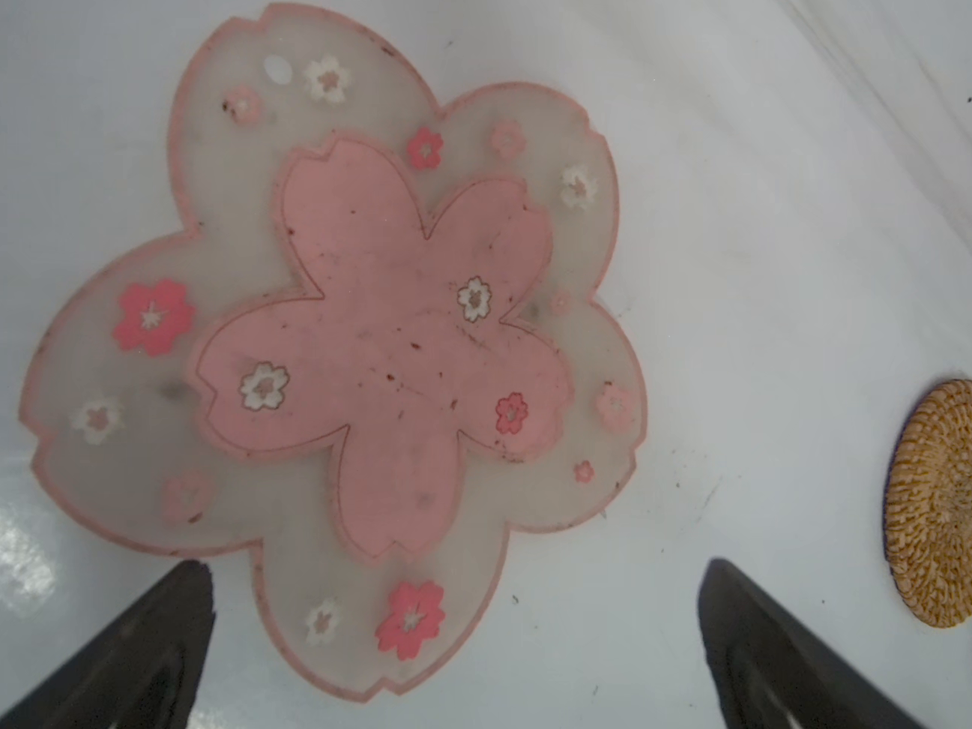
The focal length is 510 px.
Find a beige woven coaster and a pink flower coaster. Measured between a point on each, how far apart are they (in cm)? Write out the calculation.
Beige woven coaster: at (950, 478), depth ≈ 23.6 cm
Pink flower coaster: at (340, 384), depth ≈ 12.5 cm
Gap in the image plane ≈ 26.6 cm
Depth gap = 23.6 − 12.5 = 11.1 cm
Straight-line distance = √(gap in the image plane² + depth gap²) = √(26.6² + 11.1²) = 28.8 cm
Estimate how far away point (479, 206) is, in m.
0.140
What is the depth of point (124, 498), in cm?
10.7
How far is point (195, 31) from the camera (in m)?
0.112
